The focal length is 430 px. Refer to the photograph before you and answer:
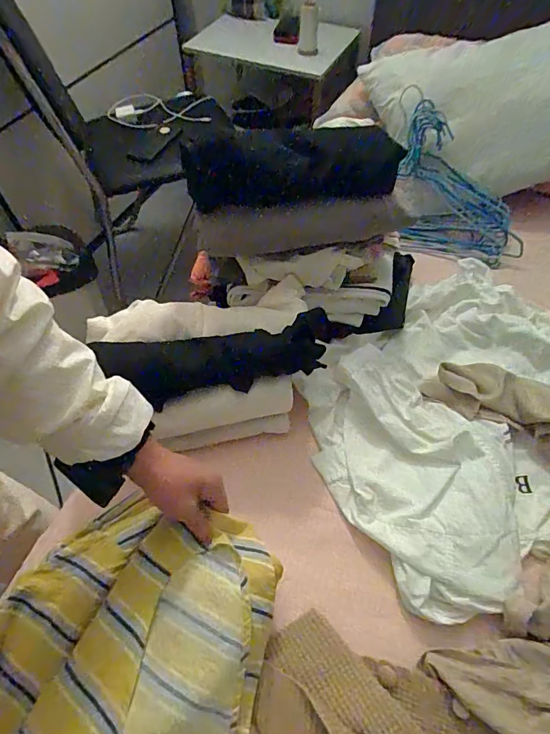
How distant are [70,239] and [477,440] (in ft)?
3.688

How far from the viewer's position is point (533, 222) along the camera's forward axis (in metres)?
0.784

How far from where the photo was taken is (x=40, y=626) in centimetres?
46.9

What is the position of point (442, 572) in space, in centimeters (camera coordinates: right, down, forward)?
(19.2, 23.6, 49.2)

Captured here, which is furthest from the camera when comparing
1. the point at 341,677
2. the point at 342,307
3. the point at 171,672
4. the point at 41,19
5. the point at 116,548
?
the point at 41,19

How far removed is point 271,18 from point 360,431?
1217 millimetres

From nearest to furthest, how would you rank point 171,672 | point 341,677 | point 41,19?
1. point 171,672
2. point 341,677
3. point 41,19

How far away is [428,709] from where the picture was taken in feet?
1.427

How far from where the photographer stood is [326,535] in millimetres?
556

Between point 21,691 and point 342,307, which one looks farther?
point 342,307

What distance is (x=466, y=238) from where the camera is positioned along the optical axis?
0.796 metres

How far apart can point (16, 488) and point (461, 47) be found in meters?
1.079

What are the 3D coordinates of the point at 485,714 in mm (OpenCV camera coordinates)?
(211, 349, 430)

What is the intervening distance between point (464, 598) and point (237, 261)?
0.515 meters

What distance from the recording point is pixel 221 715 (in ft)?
1.315

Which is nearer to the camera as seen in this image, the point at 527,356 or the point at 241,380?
the point at 241,380

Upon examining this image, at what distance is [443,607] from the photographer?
0.492m

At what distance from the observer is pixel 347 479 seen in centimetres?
57.7

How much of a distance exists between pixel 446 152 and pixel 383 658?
0.804 metres

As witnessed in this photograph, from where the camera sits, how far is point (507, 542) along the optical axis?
511 millimetres

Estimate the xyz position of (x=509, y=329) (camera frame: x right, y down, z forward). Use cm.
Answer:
(37.1, -5.8, 67.5)

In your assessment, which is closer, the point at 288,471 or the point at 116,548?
the point at 116,548

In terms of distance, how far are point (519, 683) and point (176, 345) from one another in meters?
0.530
